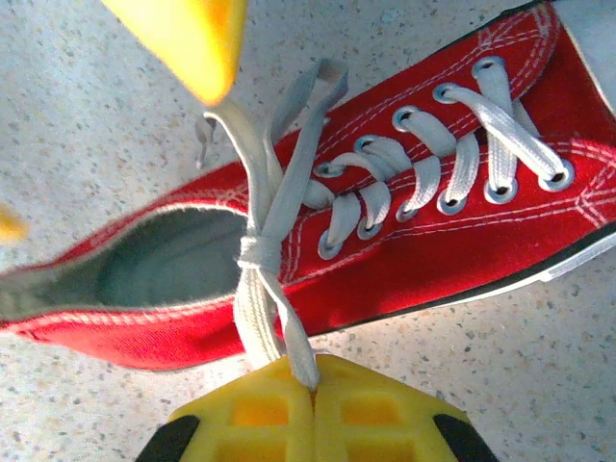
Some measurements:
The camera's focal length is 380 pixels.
1. Edge to edge, how wide is the knot? [cm]
1.0 cm
2. Please give distance of the knot located at x=262, y=252 from the red shoe located at x=484, y=223. [cm]
7.5 cm
3. Between the red shoe and the knot, which is at greater depth?
The red shoe
